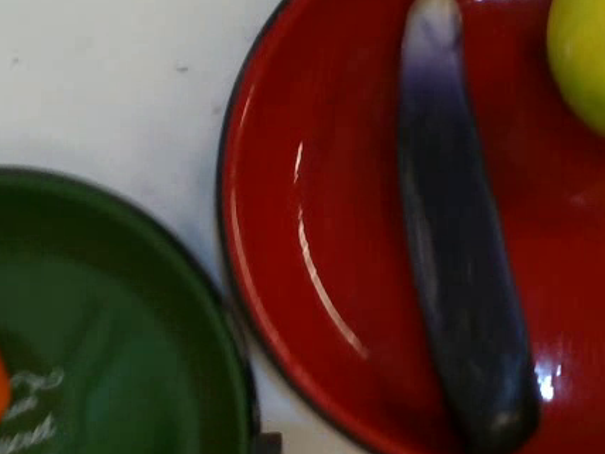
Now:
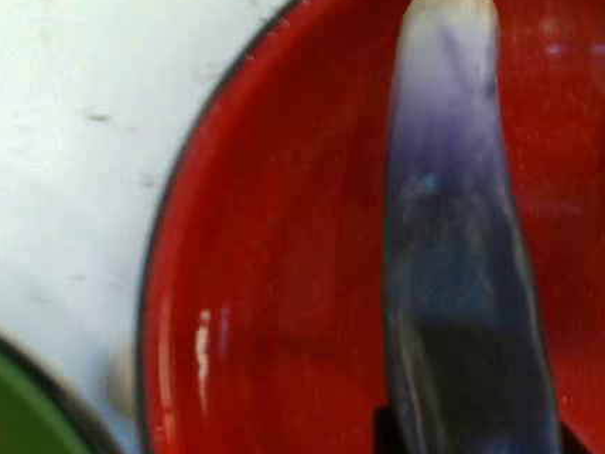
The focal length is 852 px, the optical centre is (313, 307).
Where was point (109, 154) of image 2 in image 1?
[190, 93]
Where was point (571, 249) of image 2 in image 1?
[500, 128]
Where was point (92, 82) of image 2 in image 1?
[176, 47]
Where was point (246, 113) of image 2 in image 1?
[279, 48]
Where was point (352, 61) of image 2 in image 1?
[345, 13]
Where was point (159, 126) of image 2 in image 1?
[221, 72]
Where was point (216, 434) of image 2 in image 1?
[273, 256]
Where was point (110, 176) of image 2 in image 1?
[192, 106]
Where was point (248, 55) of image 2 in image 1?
[278, 11]
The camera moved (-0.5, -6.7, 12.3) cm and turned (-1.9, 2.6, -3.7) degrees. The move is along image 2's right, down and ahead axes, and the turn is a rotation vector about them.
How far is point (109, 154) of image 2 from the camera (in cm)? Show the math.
Same point in image 1: (190, 93)
Lens distortion: small
With the camera's turn undone = (190, 93) rotated by (1.9, -2.6, 3.7) degrees = (164, 52)
Disparity in y = 52 - 154 = -102 px
Pixels from centre = 52 - 307 = -255 px
Depth = (focal length * move down - pixels from centre * move ahead) / disparity = (852 * (-6.7) - (-255) * 12.3) / (-102) = (-5708.4 - (-3136.5)) / (-102) = -2571.9 / (-102) = 25.2 cm
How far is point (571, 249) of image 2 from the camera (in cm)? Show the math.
Same point in image 1: (500, 128)
Lens distortion: small
With the camera's turn undone = (500, 128) rotated by (1.9, -2.6, 3.7) degrees = (473, 111)
Disparity in y = 111 - 249 = -138 px
Pixels from centre = 111 - 307 = -196 px
Depth = (focal length * move down - pixels from centre * move ahead) / disparity = (852 * (-6.7) - (-196) * 12.3) / (-138) = (-5708.4 - (-2410.8)) / (-138) = -3297.6 / (-138) = 23.9 cm
